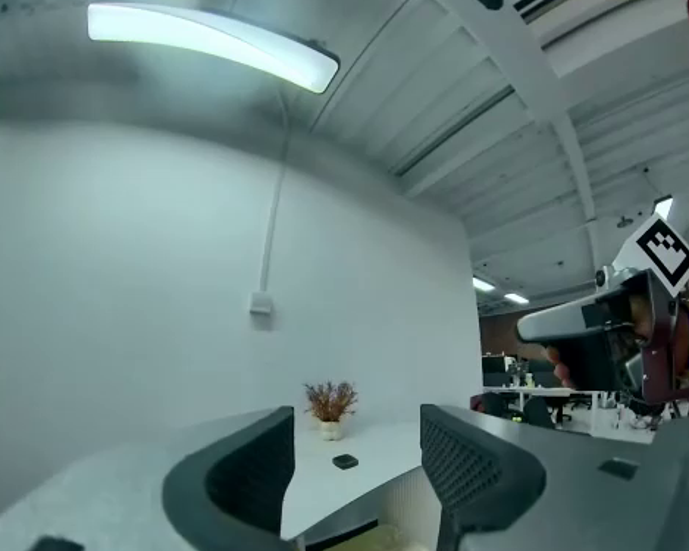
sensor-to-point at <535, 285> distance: 4.3 meters
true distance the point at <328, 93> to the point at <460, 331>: 2.1 meters
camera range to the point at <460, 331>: 1.8 meters
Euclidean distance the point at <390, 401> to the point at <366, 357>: 0.3 meters
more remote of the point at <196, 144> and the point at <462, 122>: The point at <462, 122>
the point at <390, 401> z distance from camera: 1.2 meters
